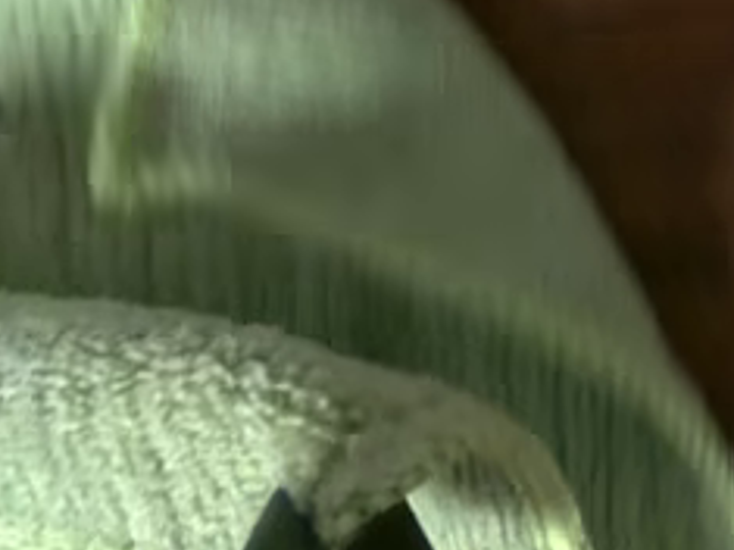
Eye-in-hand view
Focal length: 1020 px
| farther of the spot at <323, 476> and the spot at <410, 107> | the spot at <410, 107> |
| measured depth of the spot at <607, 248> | 13.3 cm |
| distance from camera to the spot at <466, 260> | 13.8 cm |
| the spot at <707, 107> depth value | 12.3 cm |
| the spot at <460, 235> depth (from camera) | 13.8 cm |
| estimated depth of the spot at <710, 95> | 12.3 cm |
